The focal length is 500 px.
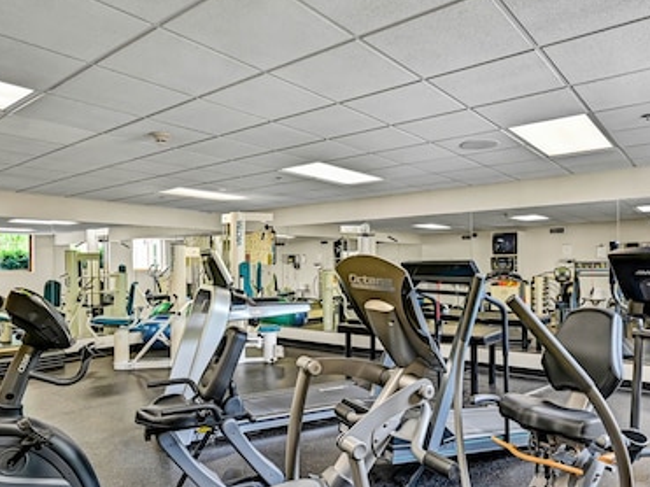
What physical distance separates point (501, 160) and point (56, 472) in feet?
14.5

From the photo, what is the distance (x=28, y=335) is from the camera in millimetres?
2602

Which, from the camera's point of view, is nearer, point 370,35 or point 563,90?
point 370,35

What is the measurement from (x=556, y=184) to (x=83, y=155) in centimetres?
510

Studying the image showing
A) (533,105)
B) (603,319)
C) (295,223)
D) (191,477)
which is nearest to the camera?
(603,319)

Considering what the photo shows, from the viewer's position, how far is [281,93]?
3.18 m

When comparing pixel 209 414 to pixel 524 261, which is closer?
pixel 209 414

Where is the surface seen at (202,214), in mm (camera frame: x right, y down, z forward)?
(-2224, -526, 9333)

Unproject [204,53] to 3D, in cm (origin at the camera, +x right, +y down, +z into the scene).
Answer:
(-61, -97, 262)

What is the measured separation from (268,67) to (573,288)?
4893 mm

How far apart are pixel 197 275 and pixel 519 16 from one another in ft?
23.0

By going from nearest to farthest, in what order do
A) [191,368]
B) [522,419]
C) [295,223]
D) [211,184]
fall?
[522,419], [191,368], [211,184], [295,223]

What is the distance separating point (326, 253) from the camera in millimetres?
8963

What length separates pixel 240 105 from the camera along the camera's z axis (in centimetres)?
343

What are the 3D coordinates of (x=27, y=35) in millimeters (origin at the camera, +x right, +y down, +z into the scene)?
(-1384, -968, 2436)

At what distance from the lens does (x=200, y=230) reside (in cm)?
927

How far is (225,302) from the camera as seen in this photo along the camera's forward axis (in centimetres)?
396

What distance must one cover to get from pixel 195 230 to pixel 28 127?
17.3ft

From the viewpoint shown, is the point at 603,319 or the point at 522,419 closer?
the point at 522,419

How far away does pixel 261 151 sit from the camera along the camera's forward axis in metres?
4.68

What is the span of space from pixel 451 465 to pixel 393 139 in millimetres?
3146

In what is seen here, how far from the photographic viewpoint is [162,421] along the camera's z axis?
2.71 meters

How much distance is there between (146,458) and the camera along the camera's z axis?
3748 millimetres
